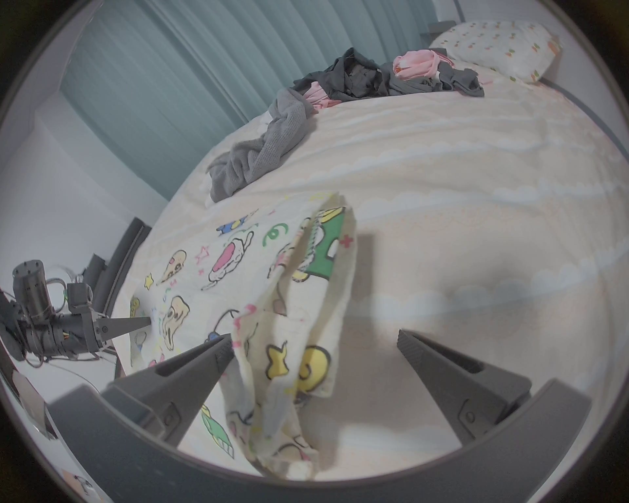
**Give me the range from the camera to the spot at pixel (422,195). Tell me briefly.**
About 119 millimetres from the camera.

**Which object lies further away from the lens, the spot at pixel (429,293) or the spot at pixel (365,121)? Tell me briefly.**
That would be the spot at pixel (365,121).

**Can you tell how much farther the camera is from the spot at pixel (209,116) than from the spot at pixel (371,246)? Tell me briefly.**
The spot at pixel (209,116) sits 907 millimetres further back.

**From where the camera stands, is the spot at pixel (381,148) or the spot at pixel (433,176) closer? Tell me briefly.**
The spot at pixel (433,176).

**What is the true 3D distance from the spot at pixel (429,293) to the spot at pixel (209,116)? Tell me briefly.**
Around 1753 millimetres, point to point.

